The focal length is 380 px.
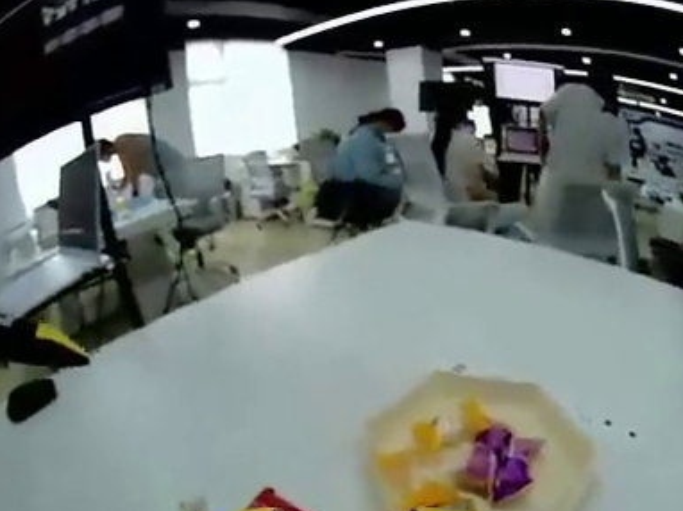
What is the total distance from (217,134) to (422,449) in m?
5.250

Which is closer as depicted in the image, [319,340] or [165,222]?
[319,340]

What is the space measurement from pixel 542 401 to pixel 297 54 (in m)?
6.243

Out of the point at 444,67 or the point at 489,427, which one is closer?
the point at 489,427

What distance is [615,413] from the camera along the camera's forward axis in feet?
1.043

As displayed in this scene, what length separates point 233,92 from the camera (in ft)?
16.072

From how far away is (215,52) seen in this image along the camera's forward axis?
15.051 feet

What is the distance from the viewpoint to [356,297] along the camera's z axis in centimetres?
65.1

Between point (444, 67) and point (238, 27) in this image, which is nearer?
point (238, 27)

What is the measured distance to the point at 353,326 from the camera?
55.6 cm

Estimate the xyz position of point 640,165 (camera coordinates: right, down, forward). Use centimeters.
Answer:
(454.5, -170.1, 442.4)

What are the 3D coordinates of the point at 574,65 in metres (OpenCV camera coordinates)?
(3.761, -3.432, 4.889)

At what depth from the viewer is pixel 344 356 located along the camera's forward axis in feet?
1.574

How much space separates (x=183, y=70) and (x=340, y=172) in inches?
132.68

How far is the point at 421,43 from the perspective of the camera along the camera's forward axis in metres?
5.535

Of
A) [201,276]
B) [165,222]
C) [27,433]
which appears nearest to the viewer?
[27,433]

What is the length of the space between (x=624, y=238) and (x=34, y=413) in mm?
1228

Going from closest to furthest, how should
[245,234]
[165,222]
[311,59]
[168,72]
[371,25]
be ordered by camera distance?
1. [168,72]
2. [165,222]
3. [245,234]
4. [371,25]
5. [311,59]

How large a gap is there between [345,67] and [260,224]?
3.457m

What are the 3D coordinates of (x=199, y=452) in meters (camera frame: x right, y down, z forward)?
(-0.147, 0.194, 0.326)

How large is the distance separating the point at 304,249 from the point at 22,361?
10.883ft

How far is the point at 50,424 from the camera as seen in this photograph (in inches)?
14.30

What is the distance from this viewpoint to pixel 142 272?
2.409m
